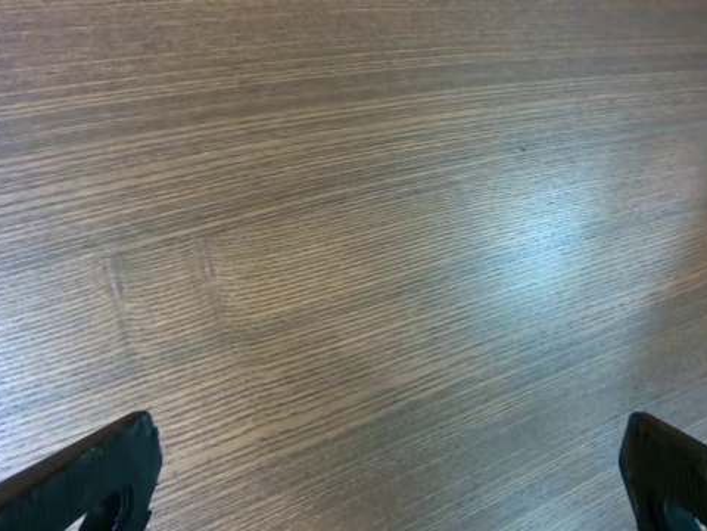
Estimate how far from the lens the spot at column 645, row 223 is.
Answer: Approximately 0.295 meters.
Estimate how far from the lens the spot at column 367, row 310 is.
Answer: Approximately 0.232 meters.
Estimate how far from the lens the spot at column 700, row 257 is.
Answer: Approximately 0.307 meters.
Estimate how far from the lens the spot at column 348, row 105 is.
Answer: Approximately 0.240 meters.
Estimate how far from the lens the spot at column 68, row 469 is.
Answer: Approximately 0.073 meters.
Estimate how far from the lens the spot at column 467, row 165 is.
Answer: Approximately 0.257 meters.
